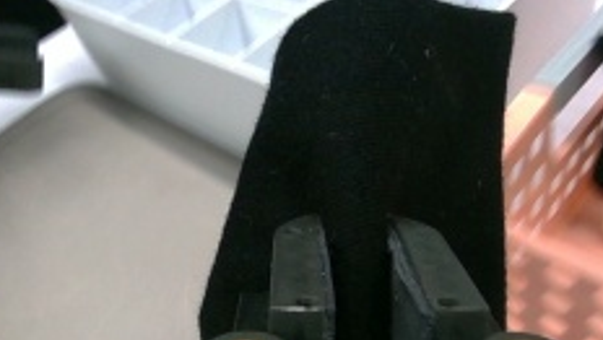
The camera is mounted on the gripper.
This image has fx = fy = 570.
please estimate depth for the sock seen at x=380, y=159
10.1 cm
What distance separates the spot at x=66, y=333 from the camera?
27.7 cm
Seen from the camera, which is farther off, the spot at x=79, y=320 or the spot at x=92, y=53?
The spot at x=92, y=53
